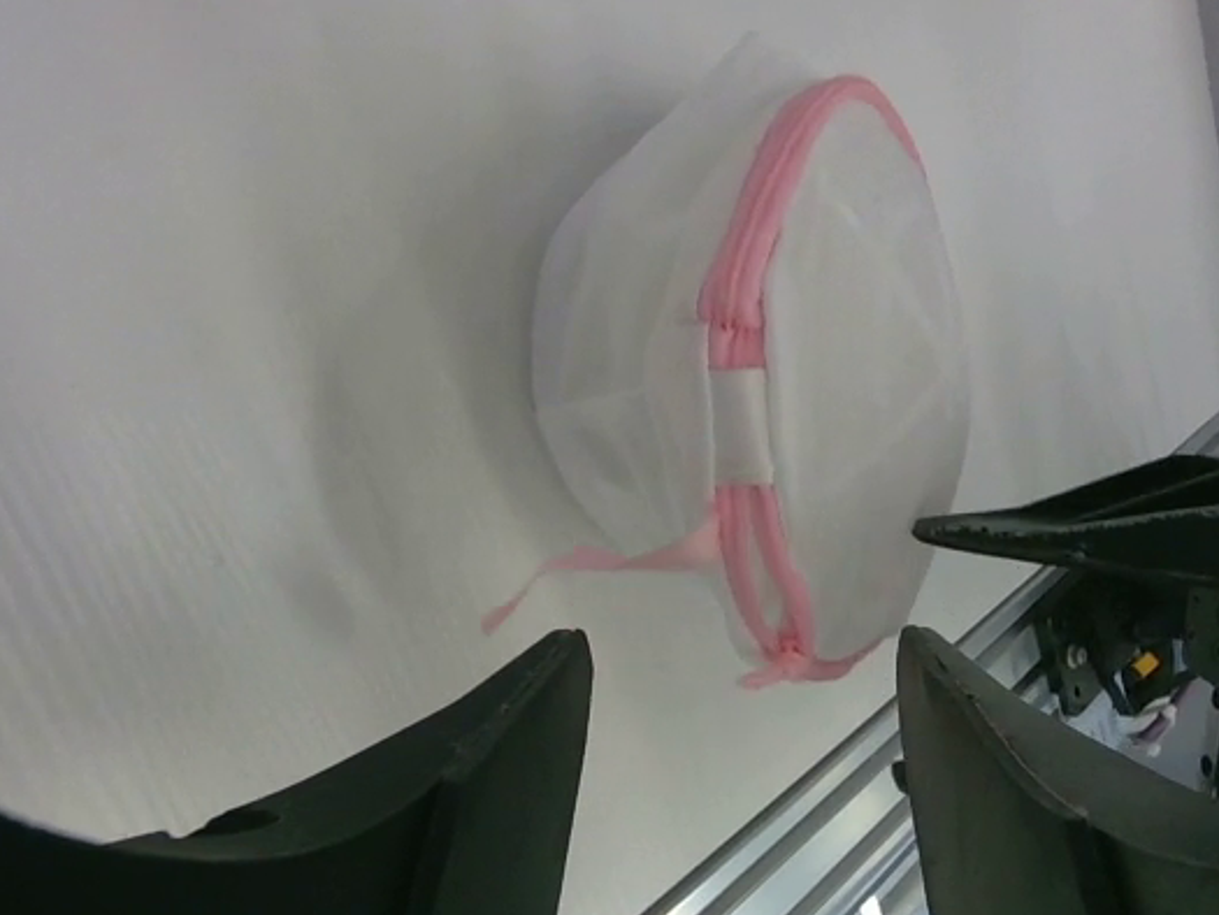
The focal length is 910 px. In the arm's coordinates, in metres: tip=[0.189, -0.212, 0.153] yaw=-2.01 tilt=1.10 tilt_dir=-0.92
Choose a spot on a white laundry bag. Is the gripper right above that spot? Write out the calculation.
White laundry bag: at (751, 382)
Spot straight below the gripper: (404, 616)
Gap right in the picture ≈ 0.024 m
Gap up in the picture ≈ 0.051 m
Picture right, in the arm's axes = (cos(yaw), sin(yaw)) = (cos(-2.01), sin(-2.01)) = (-0.425, -0.905)
Picture up, in the arm's axes = (-sin(yaw), cos(yaw)) = (0.905, -0.425)
Move = gap right × picture right + gap up × picture up = 0.024 × (-0.425, -0.905) + 0.051 × (0.905, -0.425) = (0.036, -0.043) m
Target = tip + move = (0.189, -0.212) + (0.036, -0.043) = (0.225, -0.255) m
Length of the move = √(0.036² + (-0.043)²) = 0.056 m
Lined up (within 0.02 m)? 0.056 ≥ 0.02, so no
